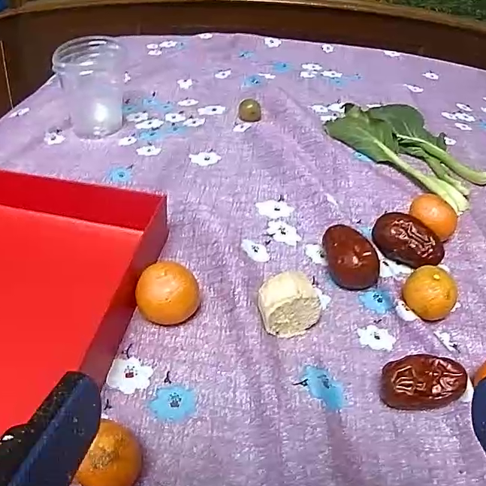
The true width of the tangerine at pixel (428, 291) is 3.2 centimeters.
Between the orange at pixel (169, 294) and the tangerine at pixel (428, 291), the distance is 14.5 centimeters.
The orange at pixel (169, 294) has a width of 3.5 centimeters.
